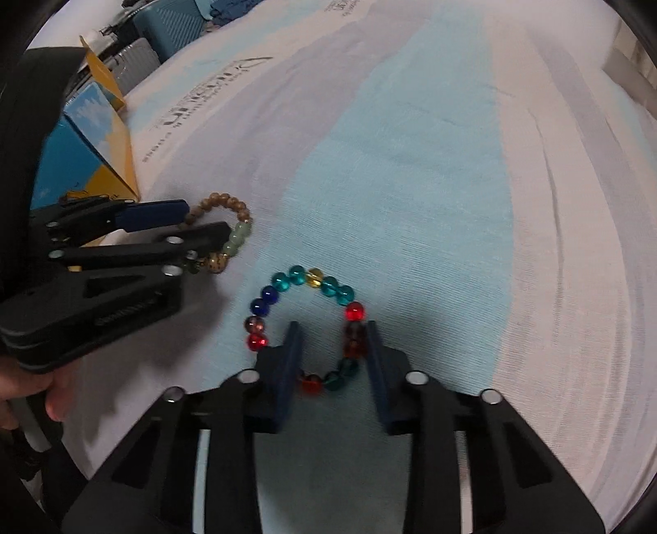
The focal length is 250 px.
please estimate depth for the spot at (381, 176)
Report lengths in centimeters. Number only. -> 15.9
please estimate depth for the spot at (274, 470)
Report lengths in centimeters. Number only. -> 9.7
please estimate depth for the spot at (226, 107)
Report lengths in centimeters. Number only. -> 22.4
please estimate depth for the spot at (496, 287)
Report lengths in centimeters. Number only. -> 12.0
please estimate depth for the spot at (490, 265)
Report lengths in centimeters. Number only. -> 12.6
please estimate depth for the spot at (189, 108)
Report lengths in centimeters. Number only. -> 24.3
